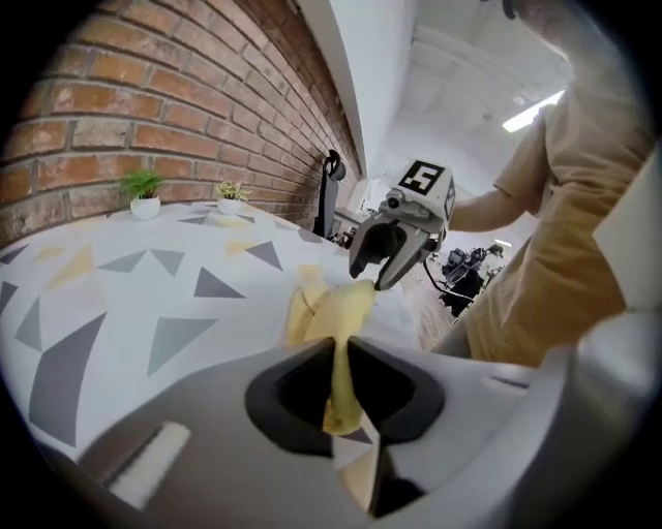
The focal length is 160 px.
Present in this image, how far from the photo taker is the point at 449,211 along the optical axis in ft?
0.608

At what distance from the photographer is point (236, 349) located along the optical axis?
11.2 cm

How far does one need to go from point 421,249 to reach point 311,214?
1196 mm

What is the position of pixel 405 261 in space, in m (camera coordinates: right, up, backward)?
(0.091, 0.000, -0.183)

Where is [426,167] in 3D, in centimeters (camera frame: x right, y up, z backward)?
(13.0, 13.2, -17.8)

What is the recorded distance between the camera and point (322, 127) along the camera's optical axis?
0.714 m

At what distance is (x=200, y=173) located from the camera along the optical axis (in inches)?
11.92

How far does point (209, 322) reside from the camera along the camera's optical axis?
0.389 ft

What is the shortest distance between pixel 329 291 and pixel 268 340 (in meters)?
0.131

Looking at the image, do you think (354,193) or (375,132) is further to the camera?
(354,193)

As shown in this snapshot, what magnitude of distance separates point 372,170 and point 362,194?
1.487 feet

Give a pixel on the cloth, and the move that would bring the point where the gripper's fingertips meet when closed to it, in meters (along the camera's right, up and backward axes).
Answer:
[345, 310], offset (0.003, 0.011, -0.022)

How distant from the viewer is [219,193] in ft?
1.067

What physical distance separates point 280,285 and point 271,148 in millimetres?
577

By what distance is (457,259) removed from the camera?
2937mm

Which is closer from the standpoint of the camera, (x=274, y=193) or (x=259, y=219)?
(x=259, y=219)

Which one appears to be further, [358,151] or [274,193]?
[358,151]

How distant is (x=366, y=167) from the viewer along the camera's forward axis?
1.870 metres
